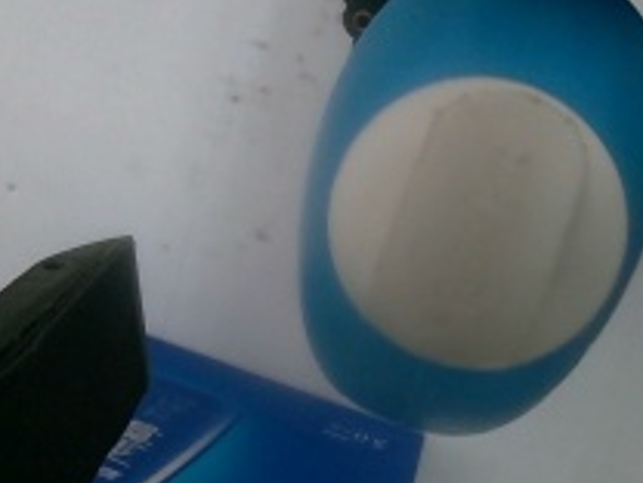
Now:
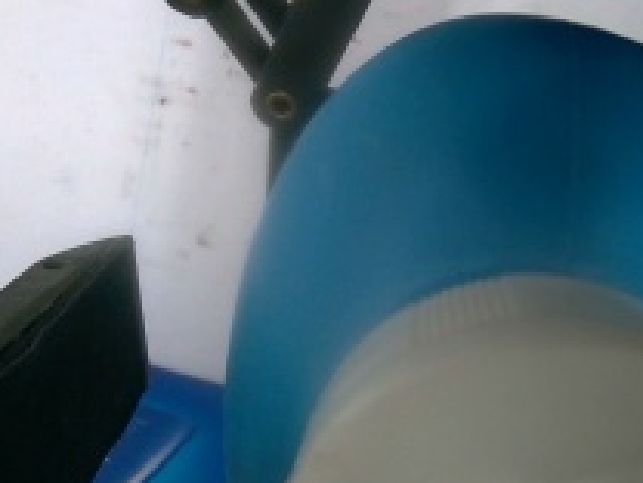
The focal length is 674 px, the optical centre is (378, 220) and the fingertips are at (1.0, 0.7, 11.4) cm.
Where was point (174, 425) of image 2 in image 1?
[222, 410]
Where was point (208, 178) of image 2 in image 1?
[271, 175]
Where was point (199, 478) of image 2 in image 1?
[242, 461]
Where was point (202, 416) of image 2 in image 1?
[246, 405]
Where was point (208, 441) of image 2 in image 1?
[251, 429]
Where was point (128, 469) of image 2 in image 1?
[178, 444]
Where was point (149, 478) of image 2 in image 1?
[199, 455]
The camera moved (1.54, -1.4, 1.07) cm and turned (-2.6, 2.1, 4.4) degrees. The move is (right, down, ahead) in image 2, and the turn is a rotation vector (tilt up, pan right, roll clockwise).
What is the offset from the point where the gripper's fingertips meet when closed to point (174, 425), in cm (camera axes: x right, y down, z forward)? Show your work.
In image 1: (222, 410)
Lens distortion: small
With the camera's turn undone = (222, 410) rotated by (2.6, -2.1, -4.4) degrees = (212, 391)
Parallax in x = 212 - 174 = 38 px
Pixels from centre = 212 - 378 = -166 px
Depth = (focal length × move right - pixels from centre × move ahead) / parallax = (674 × 1.54 - (-166) × 1.07) / 38 = (1037.96 - (-177.62)) / 38 = 1215.58 / 38 = 32.0 cm
Right of the camera = (x - centre x) × depth / focal length = (174 - 378) × 32.0 / 674 = -9.7 cm
Down from the camera = (y - centre y) × depth / focal length = (425 - 220) × 32.0 / 674 = 9.7 cm
Offset = (right, down, depth) - fingertips = (-9.7, 9.7, 32.0) - (1.0, 0.7, 11.4) = (-10.7, 9.0, 20.6) cm
Is that point where the fingertips would close? no
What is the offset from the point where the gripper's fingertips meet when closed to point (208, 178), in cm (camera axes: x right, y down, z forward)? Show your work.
In image 1: (271, 175)
Lens distortion: small
With the camera's turn undone = (271, 175) rotated by (2.6, -2.1, -4.4) degrees = (241, 153)
Parallax in x = 241 - 208 = 33 px
Pixels from centre = 241 - 378 = -137 px
Depth = (focal length × move right - pixels from centre × move ahead) / parallax = (674 × 1.54 - (-137) × 1.07) / 33 = (1037.96 - (-146.59)) / 33 = 1184.55 / 33 = 35.9 cm
Right of the camera = (x - centre x) × depth / focal length = (208 - 378) × 35.9 / 674 = -9.1 cm
Down from the camera = (y - centre y) × depth / focal length = (178 - 220) × 35.9 / 674 = -2.2 cm
Offset = (right, down, depth) - fingertips = (-9.1, -2.2, 35.9) - (1.0, 0.7, 11.4) = (-10.1, -2.9, 24.5) cm
Is that point where the fingertips would close? no
